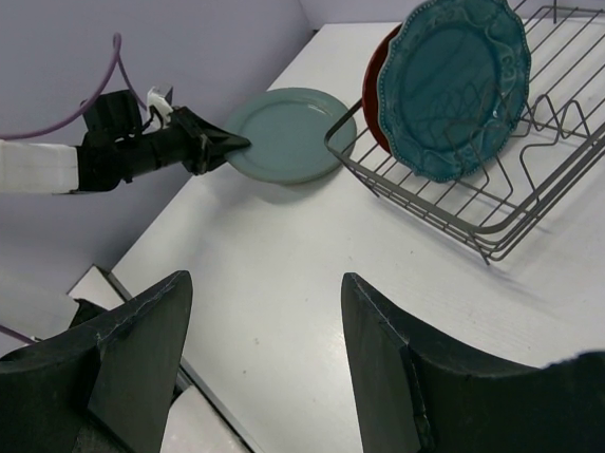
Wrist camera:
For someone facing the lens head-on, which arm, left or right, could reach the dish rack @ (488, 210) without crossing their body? Left.
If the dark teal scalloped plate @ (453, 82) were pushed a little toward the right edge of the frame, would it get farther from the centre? Yes.
